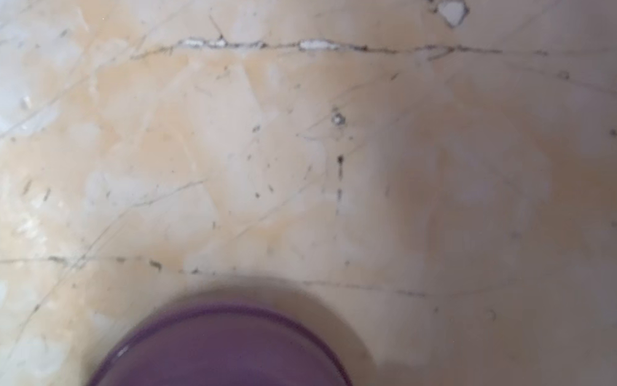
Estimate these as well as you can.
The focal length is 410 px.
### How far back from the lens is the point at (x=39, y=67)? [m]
0.085 m.

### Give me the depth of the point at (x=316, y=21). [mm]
101 mm.

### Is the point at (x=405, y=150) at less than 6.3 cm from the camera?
Nope.

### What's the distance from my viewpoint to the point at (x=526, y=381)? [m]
0.126 m.

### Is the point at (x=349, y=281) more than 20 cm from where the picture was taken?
Nope.

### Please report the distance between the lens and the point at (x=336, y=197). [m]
0.106 m.

